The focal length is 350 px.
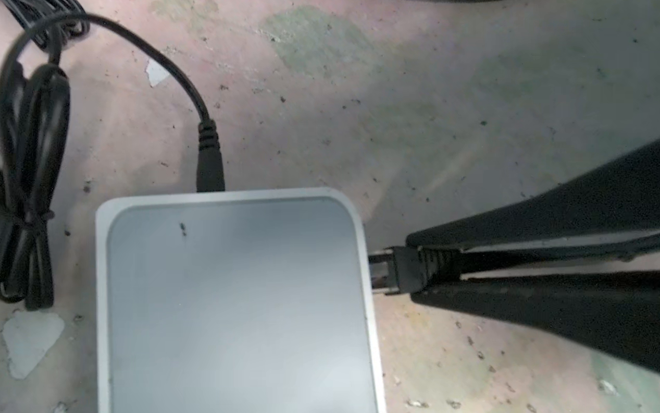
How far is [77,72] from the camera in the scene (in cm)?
12.2

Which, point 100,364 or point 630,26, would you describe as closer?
point 100,364

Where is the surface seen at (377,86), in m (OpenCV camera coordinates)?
(0.017, -0.043, 0.156)

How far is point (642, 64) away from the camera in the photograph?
196mm

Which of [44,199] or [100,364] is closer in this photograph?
[100,364]

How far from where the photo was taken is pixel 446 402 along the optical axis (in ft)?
0.405

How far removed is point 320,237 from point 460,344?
7.1 centimetres

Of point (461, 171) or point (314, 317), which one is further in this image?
point (461, 171)

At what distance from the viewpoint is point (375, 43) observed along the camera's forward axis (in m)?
0.162

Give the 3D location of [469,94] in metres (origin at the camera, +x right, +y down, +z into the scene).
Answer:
(0.054, -0.040, 0.167)

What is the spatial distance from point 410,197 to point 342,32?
0.070m

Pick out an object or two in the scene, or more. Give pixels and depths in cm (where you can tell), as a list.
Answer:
- switch (241, 353): 7.9 cm
- thin black power lead (209, 158)

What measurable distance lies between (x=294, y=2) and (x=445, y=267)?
0.382ft

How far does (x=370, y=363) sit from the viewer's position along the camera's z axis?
0.293ft

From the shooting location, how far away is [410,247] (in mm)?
114

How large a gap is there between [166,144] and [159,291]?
64mm

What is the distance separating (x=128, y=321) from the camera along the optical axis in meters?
0.073

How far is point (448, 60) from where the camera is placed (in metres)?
0.169
